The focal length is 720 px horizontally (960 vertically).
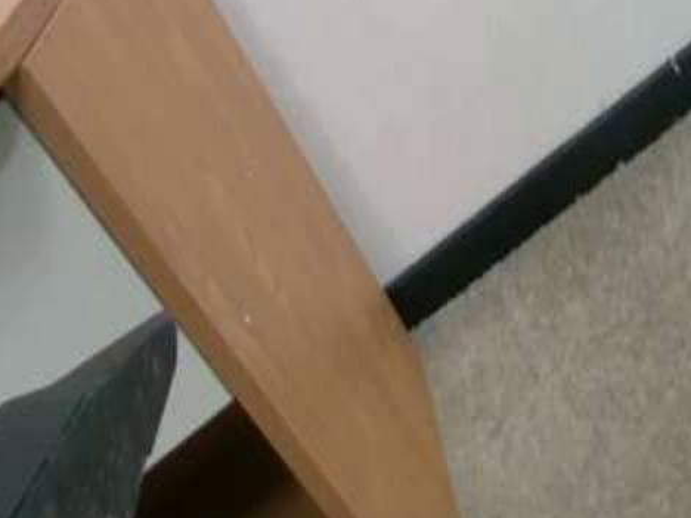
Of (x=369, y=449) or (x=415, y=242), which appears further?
(x=415, y=242)

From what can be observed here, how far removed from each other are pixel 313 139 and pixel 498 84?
0.178 meters

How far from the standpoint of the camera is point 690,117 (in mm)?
686

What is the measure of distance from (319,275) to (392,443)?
104mm

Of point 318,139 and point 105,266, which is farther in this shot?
point 318,139

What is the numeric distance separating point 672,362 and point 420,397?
0.218 m

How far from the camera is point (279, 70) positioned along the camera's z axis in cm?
64.4

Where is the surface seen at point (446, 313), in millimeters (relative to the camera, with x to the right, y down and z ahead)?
(106, 42, 741)

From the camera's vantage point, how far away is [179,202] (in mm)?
359

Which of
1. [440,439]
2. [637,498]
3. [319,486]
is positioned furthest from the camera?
[440,439]

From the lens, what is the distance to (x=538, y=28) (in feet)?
2.135

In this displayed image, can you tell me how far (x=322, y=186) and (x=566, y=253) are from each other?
0.797 ft

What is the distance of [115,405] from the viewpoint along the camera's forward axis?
0.351 ft

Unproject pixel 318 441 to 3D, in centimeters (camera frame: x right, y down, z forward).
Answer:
(-1.4, 7.4, 39.2)

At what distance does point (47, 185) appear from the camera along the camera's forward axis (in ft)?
0.990

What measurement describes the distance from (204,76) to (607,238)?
39.6 centimetres

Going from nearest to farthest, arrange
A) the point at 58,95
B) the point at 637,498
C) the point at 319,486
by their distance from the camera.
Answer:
the point at 58,95, the point at 319,486, the point at 637,498

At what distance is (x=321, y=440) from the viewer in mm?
395

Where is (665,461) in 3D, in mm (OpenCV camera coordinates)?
(235, 112, 509)

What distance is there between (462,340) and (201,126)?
0.358 m

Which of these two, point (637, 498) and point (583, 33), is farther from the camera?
point (583, 33)

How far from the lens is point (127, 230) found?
0.314 meters

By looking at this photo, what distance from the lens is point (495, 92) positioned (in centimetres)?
67.2
